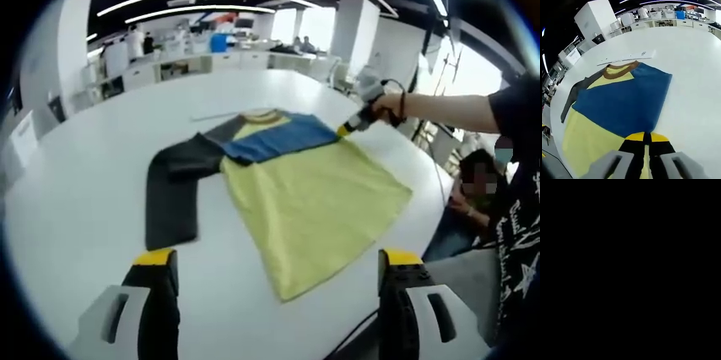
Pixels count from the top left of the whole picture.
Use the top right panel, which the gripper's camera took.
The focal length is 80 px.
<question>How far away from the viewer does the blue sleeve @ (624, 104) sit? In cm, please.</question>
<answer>15.4 cm from the camera.</answer>
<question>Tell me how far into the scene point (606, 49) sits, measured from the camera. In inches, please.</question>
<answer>It's 19.9 in away.</answer>
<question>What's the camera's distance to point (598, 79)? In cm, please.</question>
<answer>Around 27.4 cm.</answer>
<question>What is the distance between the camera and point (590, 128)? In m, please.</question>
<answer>I'd say 0.165 m.</answer>
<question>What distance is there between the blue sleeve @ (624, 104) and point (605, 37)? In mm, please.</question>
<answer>About 2660 mm, straight-line.</answer>
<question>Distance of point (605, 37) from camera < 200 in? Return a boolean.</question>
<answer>true</answer>
